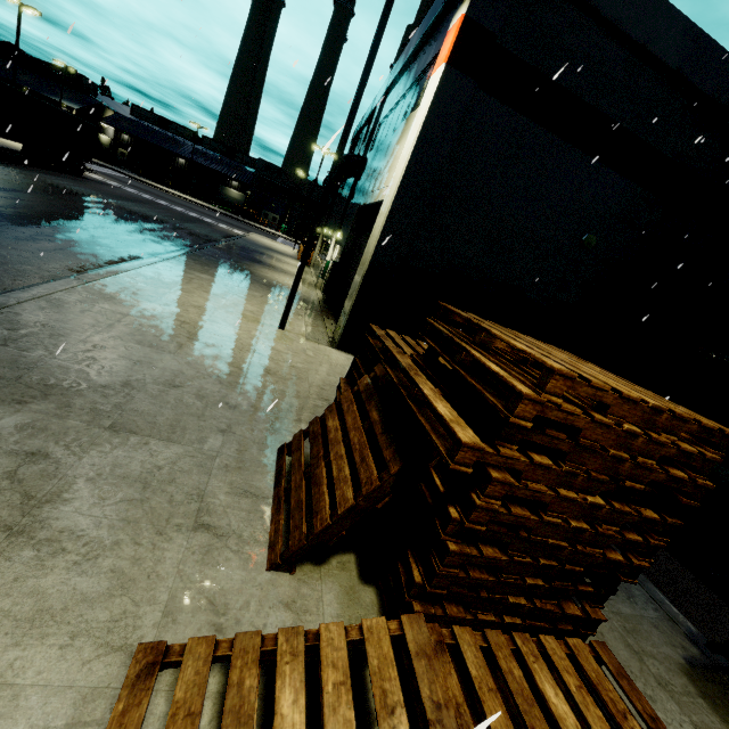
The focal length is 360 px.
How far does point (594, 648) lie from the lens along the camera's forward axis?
3.25m

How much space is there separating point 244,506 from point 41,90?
76.1 meters

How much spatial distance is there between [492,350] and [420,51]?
14.4 m

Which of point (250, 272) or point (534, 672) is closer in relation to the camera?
point (534, 672)

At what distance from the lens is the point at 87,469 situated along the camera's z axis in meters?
3.57

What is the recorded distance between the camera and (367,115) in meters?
22.2

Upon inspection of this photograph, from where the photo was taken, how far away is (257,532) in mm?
3658

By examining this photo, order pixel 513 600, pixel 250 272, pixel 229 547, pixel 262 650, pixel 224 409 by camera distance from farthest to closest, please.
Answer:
pixel 250 272 > pixel 224 409 > pixel 229 547 > pixel 513 600 > pixel 262 650

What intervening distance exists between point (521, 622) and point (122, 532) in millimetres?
3534

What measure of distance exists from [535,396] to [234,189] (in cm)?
7945

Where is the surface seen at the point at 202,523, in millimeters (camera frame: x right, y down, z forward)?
(-1562, 1529, 3508)

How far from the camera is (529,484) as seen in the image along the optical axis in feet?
8.52

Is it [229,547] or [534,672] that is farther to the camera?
[229,547]

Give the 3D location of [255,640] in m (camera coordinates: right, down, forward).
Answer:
(-0.73, 1.86, 2.46)

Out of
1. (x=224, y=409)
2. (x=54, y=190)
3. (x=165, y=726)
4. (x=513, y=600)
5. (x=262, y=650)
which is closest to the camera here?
(x=165, y=726)

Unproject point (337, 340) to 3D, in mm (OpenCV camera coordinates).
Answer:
(-778, -712, 10594)

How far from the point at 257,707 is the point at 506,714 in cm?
164

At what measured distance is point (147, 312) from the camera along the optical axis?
306 inches

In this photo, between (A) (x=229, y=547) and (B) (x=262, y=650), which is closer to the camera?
(B) (x=262, y=650)

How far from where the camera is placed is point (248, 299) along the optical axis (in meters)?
12.2

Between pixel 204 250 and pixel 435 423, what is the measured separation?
58.7ft

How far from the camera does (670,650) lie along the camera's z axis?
436 cm

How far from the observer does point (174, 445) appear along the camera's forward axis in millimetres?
4344
